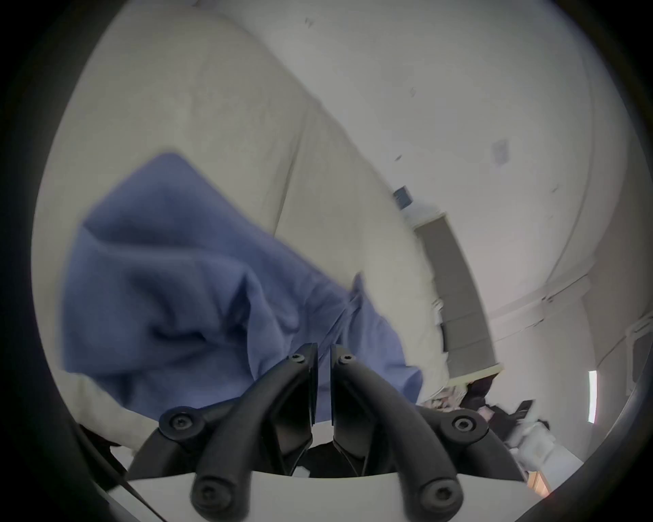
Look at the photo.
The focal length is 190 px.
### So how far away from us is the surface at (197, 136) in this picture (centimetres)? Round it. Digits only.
14

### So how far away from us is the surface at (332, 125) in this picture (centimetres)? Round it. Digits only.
66

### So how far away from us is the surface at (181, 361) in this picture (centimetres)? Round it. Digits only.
9

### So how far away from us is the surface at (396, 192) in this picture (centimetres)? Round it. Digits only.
130

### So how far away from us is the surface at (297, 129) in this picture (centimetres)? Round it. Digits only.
33

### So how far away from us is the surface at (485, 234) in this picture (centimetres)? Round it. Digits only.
157

